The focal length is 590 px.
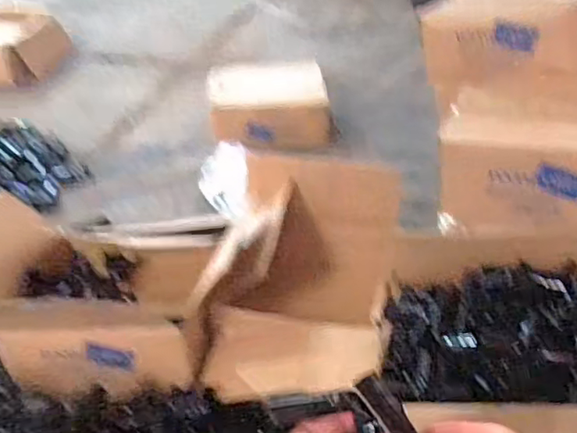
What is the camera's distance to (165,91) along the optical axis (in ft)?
7.094

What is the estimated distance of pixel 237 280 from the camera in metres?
1.014

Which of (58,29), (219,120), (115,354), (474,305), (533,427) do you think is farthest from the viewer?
(58,29)

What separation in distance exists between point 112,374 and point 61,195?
75.0 cm

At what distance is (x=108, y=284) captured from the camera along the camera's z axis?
1.138 meters

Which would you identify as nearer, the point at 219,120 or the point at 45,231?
the point at 45,231

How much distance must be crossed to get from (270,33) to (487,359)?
6.185 feet

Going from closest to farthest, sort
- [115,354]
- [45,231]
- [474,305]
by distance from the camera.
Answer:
[474,305], [115,354], [45,231]

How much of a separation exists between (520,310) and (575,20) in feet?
1.776

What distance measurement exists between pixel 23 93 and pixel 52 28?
0.832ft

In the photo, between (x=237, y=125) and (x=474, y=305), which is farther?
(x=237, y=125)

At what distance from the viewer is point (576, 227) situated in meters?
0.892

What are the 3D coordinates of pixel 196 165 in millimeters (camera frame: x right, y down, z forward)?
(-250, -138, 1717)

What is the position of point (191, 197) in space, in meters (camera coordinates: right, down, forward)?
(-0.249, -0.046, 1.620)

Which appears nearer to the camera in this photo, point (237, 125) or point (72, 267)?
point (72, 267)

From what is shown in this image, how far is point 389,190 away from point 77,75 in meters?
1.579

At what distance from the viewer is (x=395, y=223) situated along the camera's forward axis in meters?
1.199

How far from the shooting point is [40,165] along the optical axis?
5.419ft

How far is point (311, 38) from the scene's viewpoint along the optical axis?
241.0cm

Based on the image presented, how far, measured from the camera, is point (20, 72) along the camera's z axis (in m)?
2.224

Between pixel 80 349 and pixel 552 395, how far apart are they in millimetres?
750

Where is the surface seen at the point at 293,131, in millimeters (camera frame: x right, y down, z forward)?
(24, -238, 1727)

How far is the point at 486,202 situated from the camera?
93.9 centimetres
